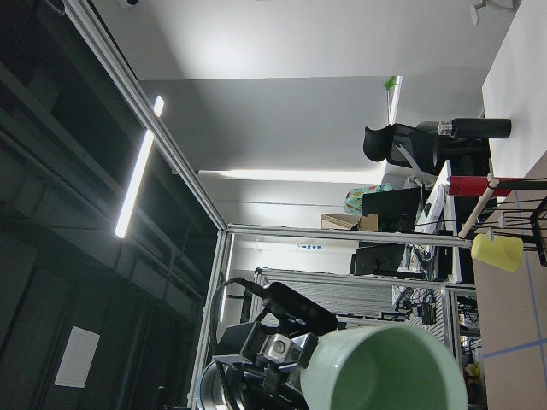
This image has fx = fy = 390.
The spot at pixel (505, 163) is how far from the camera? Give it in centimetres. Measured from the camera, the spot at pixel (505, 163) is 138 cm away.
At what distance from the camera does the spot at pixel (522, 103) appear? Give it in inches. The spot at pixel (522, 103) lies at roughly 50 in from the camera.
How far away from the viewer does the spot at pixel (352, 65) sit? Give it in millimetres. The camera sees the spot at pixel (352, 65) at a depth of 3280 mm.
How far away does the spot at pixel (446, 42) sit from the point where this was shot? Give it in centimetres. The spot at pixel (446, 42) appears at a camera distance of 299 cm.
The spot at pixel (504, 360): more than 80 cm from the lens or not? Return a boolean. true
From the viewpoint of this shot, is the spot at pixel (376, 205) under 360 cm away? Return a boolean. true
